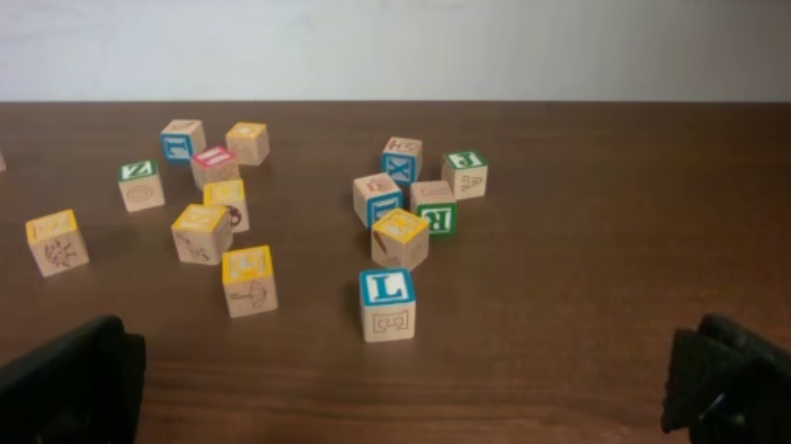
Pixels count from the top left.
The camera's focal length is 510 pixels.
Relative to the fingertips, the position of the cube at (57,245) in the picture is higher.
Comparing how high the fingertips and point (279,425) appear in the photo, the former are higher.
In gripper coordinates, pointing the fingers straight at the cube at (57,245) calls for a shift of 230 millimetres left and 133 millimetres down.
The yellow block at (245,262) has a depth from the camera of 328 millimetres.
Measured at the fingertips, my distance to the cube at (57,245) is 351 millimetres.
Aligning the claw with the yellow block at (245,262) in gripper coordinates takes 87 millimetres left and 125 millimetres down.
